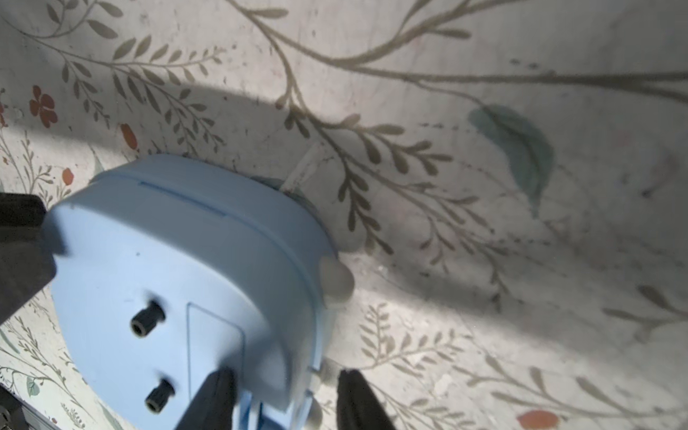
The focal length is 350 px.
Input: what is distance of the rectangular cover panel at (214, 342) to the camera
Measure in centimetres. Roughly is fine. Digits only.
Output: 9
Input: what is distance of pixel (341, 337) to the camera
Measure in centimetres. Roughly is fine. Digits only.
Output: 13
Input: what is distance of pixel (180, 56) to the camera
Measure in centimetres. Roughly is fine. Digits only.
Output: 10
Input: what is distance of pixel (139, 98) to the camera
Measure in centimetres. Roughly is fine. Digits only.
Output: 11
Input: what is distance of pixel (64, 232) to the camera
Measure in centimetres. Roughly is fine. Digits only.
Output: 9
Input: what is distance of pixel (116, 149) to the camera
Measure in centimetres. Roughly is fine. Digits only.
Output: 13
